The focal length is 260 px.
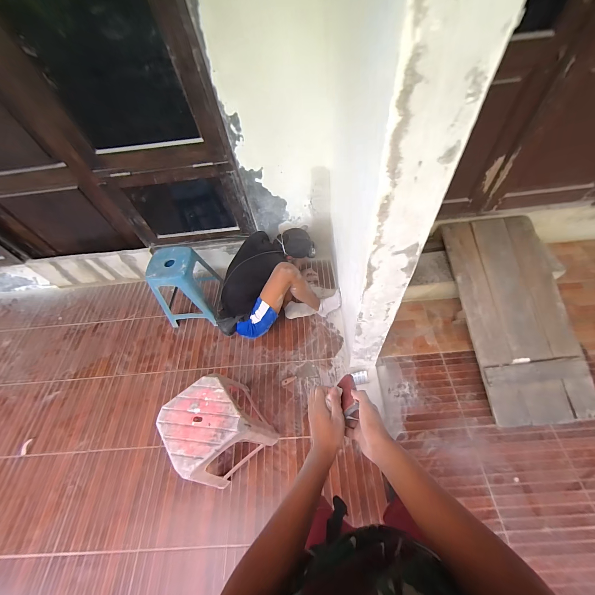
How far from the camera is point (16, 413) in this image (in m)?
1.495

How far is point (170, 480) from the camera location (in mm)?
1316

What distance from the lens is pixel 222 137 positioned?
48.92 inches

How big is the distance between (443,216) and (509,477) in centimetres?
140.7

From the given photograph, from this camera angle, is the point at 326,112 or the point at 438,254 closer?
the point at 326,112

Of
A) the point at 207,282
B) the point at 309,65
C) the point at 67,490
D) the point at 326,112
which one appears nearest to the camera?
the point at 309,65

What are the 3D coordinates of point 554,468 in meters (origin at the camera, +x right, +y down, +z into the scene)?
(1.225, 0.810, 1.243)

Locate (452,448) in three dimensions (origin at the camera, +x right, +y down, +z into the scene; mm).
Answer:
(791, 765, 1336)

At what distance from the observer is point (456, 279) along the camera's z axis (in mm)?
1530

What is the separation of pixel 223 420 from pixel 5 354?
1.692 metres

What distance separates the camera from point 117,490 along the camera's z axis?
4.292ft

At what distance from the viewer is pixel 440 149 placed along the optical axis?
0.486 m

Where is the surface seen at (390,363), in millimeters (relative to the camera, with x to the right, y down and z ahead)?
(553, 387, 1544)

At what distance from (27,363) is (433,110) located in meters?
2.371

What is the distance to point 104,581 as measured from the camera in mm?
1160

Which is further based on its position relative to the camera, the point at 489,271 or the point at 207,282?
the point at 207,282

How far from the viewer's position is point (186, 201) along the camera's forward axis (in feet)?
5.742

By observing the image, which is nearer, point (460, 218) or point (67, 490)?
point (67, 490)

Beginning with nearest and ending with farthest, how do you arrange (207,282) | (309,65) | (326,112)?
(309,65), (326,112), (207,282)

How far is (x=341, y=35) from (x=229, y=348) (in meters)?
1.580

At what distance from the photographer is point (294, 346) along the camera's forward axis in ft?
5.346

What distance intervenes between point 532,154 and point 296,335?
1.595 meters

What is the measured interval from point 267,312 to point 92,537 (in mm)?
1273
